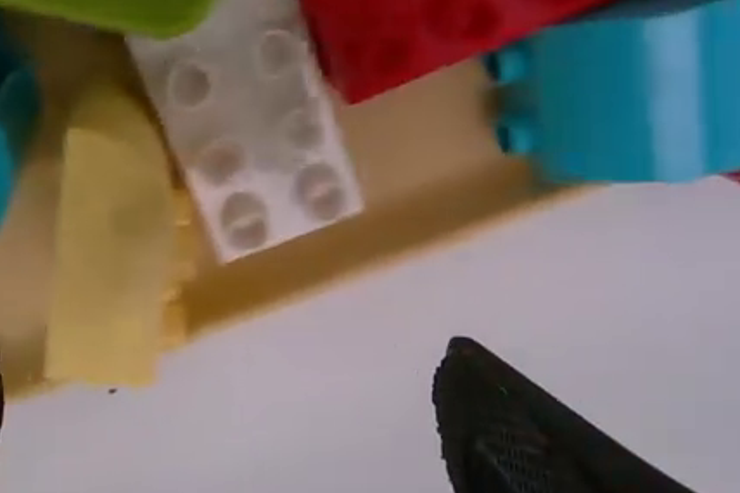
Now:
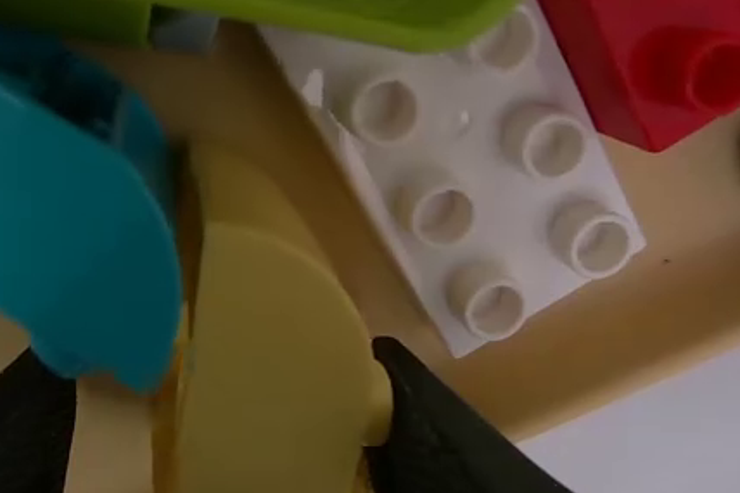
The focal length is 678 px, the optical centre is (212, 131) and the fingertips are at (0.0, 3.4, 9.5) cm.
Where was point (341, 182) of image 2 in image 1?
[167, 133]
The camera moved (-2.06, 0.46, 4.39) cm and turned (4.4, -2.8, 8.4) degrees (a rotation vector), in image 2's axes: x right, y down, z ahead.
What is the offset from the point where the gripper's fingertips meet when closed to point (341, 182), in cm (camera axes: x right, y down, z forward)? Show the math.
In image 1: (167, 133)
Lens distortion: small
Without the rotation = (167, 133) rotated by (-4.4, 2.8, -8.4) degrees = (205, 189)
Shift in x = 205 - 341 = -136 px
Pixels from centre = 205 - 212 = -7 px
Depth = (focal length * move right - pixels from centre * move ahead) / shift = (678 * (-2.06) - (-7) * 4.39) / (-136) = (-1396.68 - (-30.73)) / (-136) = -1365.95 / (-136) = 10.0 cm
Right of the camera = (x - centre x) * depth / focal length = (341 - 212) * 10.0 / 678 = 1.9 cm
Down from the camera = (y - centre y) * depth / focal length = (182 - 131) * 10.0 / 678 = 0.8 cm
From the fingertips = (right, down, depth) - fingertips = (1.9, 0.8, 10.0) - (0.0, 3.4, 9.5) = (1.9, -2.6, 0.5) cm
Between the fingers? no
